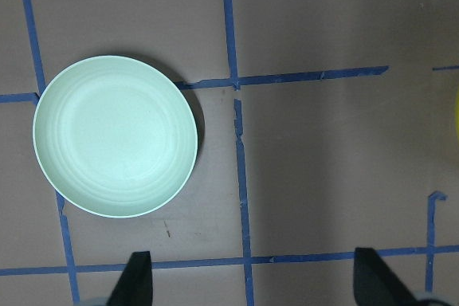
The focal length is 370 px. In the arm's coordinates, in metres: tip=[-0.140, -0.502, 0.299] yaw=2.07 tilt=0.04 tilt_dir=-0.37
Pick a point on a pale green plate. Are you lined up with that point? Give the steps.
Pale green plate: pixel (114, 130)
Going straight down, the gripper lands at: (240, 143)
Gap right in the picture ≈ -0.159 m
Gap up in the picture ≈ 0.020 m
Picture right, in the arm's axes = (cos(yaw), sin(yaw)) = (cos(2.07), sin(2.07)) = (-0.479, 0.878)
Picture up, in the arm's axes = (-sin(yaw), cos(yaw)) = (-0.878, -0.479)
Move = gap right * picture right + gap up * picture up = -0.159 * (-0.479, 0.878) + 0.020 * (-0.878, -0.479) = (0.059, -0.149) m
New position = tip + move = (-0.140, -0.502) + (0.059, -0.149) = (-0.081, -0.651) m
Length of the move = sqrt(0.059^2 + (-0.149)^2) = 0.160 m
Lined up (within 0.02 m)? 0.160 >= 0.02, so no
